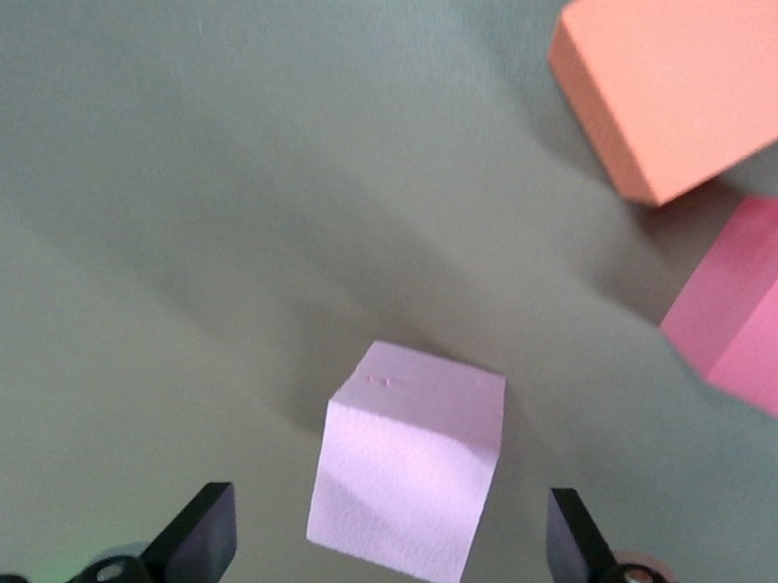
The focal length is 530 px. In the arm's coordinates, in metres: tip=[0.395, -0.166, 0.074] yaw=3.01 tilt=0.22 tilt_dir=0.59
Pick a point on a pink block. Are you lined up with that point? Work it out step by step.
Pink block: pixel (410, 479)
Where the gripper would land: (403, 484)
Gap right in the picture ≈ 0.002 m
Gap up in the picture ≈ 0.002 m
Picture right, in the arm's axes = (cos(yaw), sin(yaw)) = (cos(3.01), sin(3.01)) = (-0.991, 0.131)
Picture up, in the arm's axes = (-sin(yaw), cos(yaw)) = (-0.131, -0.991)
Move = gap right × picture right + gap up × picture up = 0.002 × (-0.991, 0.131) + 0.002 × (-0.131, -0.991) = (-0.002, -0.002) m
Goal = tip + move = (0.395, -0.166) + (-0.002, -0.002) = (0.393, -0.168) m
Length of the move = √((-0.002)² + (-0.002)²) = 0.003 m
Lined up (within 0.02 m)? 0.003 < 0.02, so yes
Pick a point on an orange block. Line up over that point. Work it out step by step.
Orange block: pixel (710, 74)
Where the gripper would land: (403, 484)
Gap right in the picture ≈ 0.085 m
Gap up in the picture ≈ 0.125 m
Picture right, in the arm's axes = (cos(yaw), sin(yaw)) = (cos(3.01), sin(3.01)) = (-0.991, 0.131)
Picture up, in the arm's axes = (-sin(yaw), cos(yaw)) = (-0.131, -0.991)
Move = gap right × picture right + gap up × picture up = 0.085 × (-0.991, 0.131) + 0.125 × (-0.131, -0.991) = (-0.101, -0.113) m
Goal = tip + move = (0.395, -0.166) + (-0.101, -0.113) = (0.294, -0.279) m
Length of the move = √((-0.101)² + (-0.113)²) = 0.152 m
Lined up before moving (within 0.02 m)? 0.152 ≥ 0.02, so no
